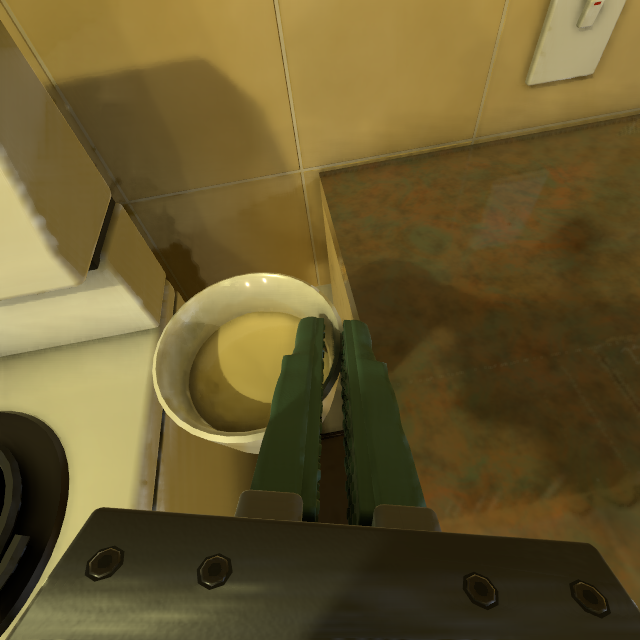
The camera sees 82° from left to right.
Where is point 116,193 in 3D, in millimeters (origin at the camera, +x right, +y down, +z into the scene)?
(-230, -143, 412)

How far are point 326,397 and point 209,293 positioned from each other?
0.079m

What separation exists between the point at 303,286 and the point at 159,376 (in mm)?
74

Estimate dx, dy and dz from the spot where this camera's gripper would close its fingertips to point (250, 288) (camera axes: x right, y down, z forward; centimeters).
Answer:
(-4.1, -2.3, 1.7)

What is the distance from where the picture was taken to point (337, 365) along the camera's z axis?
0.148 meters

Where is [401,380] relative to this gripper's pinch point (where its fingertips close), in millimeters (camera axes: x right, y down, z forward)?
(53, 37, 96)

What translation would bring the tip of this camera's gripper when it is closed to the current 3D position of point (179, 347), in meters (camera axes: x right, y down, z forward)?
(-0.072, 0.006, 0.004)

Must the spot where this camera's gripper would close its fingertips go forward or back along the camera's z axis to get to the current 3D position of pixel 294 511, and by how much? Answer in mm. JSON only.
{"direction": "back", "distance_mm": 99}

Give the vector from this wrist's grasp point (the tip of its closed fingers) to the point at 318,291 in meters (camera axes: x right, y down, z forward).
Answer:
(-0.006, -0.020, 0.003)

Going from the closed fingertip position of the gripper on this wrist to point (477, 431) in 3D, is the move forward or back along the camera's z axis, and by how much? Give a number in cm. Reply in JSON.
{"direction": "forward", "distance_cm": 7.0}

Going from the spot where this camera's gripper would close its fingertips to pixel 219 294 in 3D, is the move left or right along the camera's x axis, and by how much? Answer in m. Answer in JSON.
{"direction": "left", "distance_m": 0.056}

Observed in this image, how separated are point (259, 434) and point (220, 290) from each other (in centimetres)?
7.7

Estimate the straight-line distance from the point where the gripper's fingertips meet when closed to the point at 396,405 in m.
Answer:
0.066

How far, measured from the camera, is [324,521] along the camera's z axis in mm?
1014

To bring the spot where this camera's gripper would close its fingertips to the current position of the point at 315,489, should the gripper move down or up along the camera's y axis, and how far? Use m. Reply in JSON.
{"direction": "down", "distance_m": 0.029}

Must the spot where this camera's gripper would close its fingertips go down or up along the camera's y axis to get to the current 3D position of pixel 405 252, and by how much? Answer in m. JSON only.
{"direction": "up", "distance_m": 0.070}

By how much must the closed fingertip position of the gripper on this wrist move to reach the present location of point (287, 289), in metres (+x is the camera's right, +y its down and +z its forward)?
(-0.022, -0.022, 0.013)

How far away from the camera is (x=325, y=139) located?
400mm

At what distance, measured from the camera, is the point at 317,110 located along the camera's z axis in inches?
14.76

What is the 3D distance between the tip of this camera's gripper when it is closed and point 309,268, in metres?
0.396
